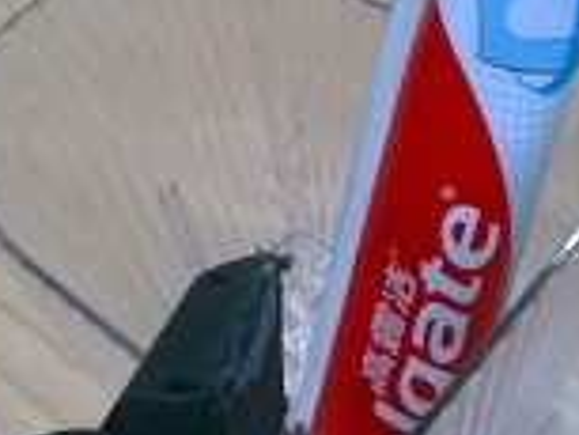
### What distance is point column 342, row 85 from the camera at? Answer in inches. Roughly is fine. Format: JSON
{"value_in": 8}

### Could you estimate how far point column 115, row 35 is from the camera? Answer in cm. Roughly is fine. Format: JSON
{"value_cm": 18}

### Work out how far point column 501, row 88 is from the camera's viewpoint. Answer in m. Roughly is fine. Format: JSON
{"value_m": 0.12}

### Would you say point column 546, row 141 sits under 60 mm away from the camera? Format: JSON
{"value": false}

